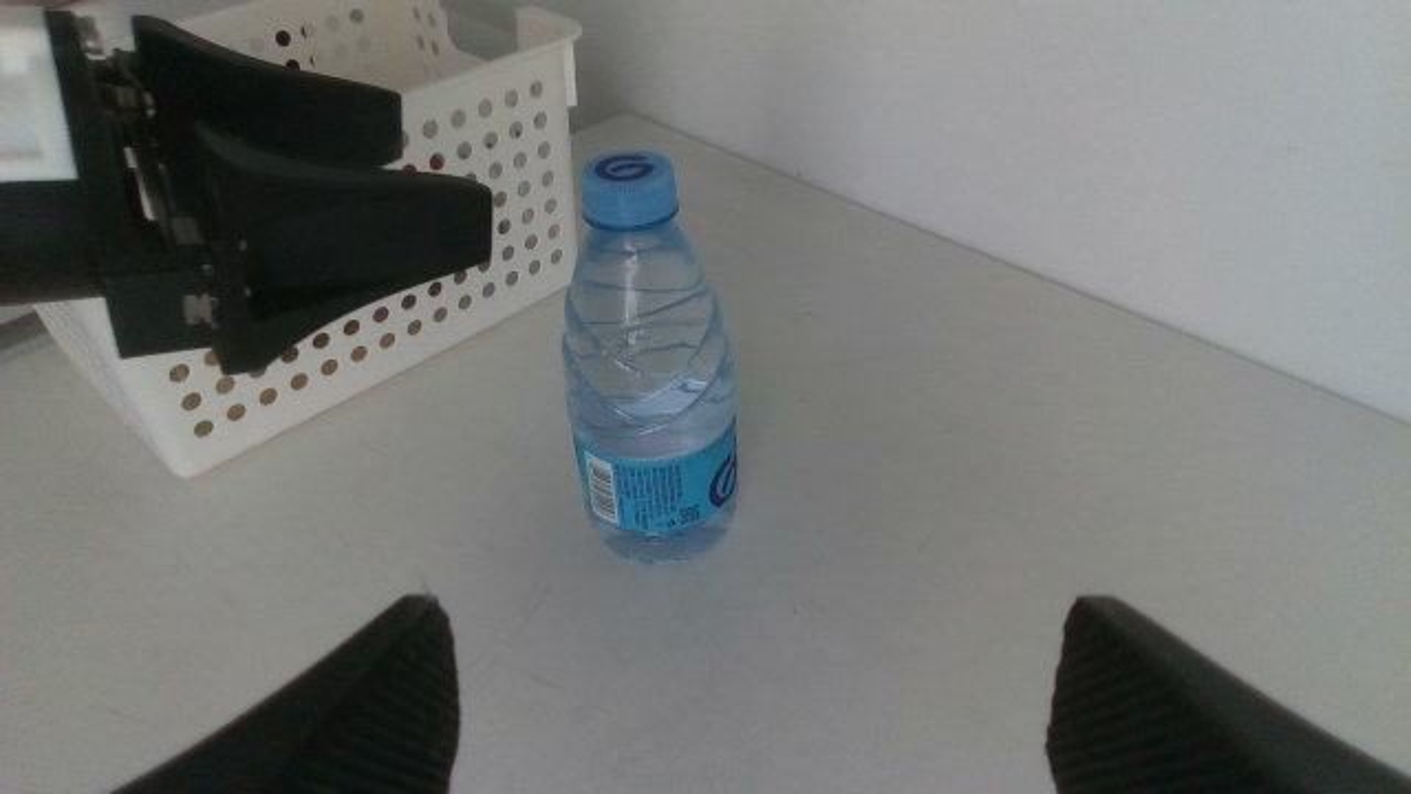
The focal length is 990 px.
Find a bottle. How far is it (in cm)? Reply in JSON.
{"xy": [651, 376], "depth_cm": 33.8}
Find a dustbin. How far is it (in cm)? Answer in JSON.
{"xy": [490, 137], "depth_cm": 48.7}
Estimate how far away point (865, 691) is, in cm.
35.3
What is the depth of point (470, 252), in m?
0.261
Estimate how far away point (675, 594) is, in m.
0.391
